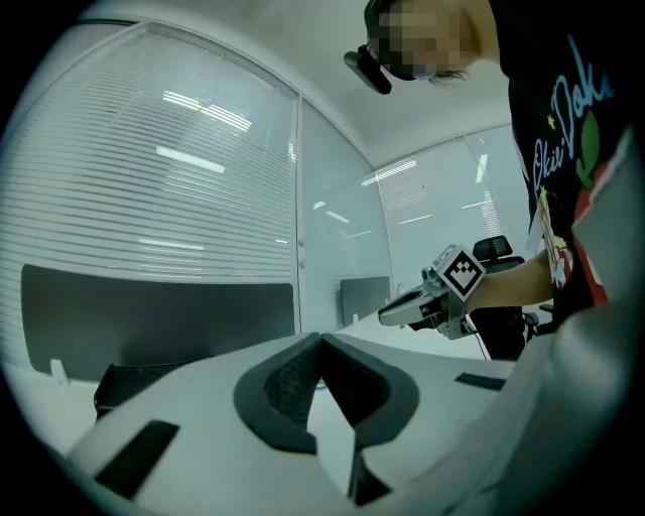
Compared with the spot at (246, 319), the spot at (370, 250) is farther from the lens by 78 cm.
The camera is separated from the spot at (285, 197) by 63 cm.
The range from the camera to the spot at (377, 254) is 126 cm.
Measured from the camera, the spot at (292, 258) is 60 cm away.
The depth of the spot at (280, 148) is 65 cm.
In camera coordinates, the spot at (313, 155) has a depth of 82 cm.
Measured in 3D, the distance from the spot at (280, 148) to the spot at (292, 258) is 55 cm.
